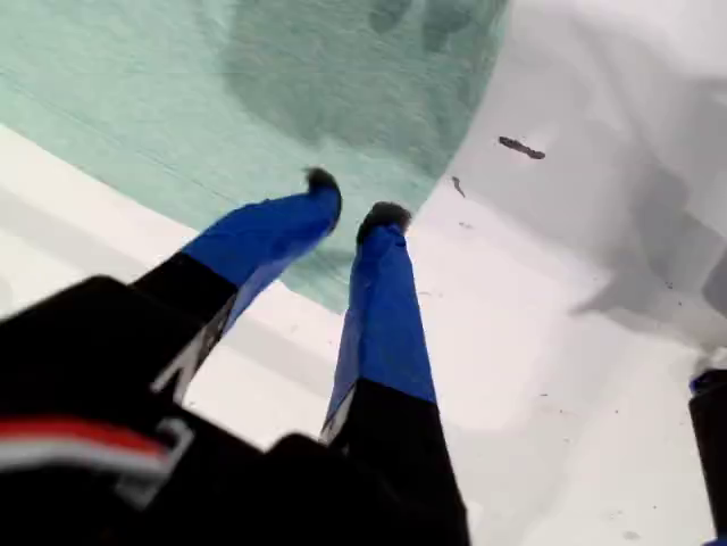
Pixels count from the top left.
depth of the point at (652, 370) 24.0 centimeters.
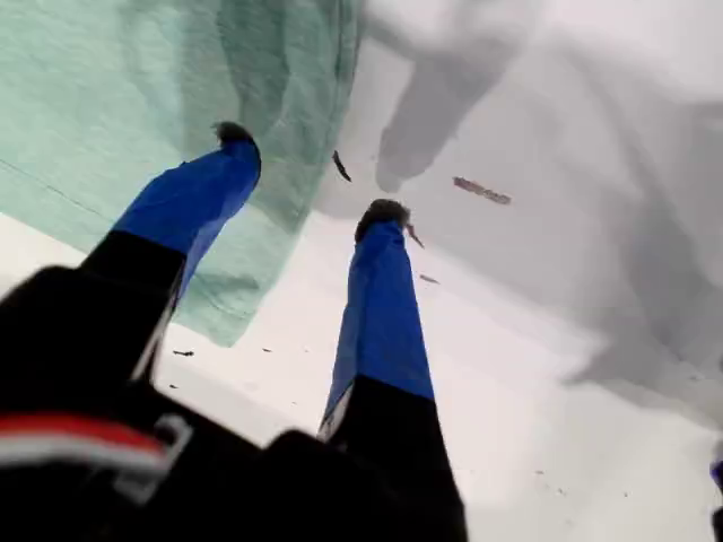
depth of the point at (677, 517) 22.6 centimeters.
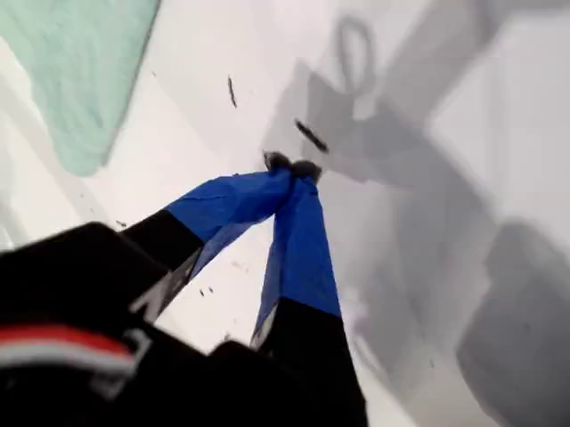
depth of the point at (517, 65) 11.3 centimeters.
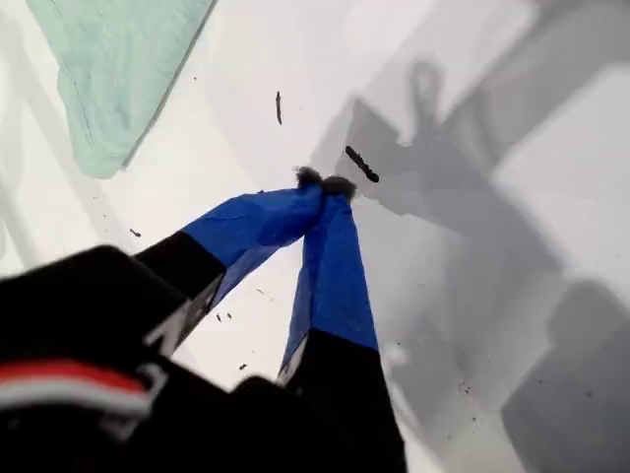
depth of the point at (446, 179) 14.7 centimeters.
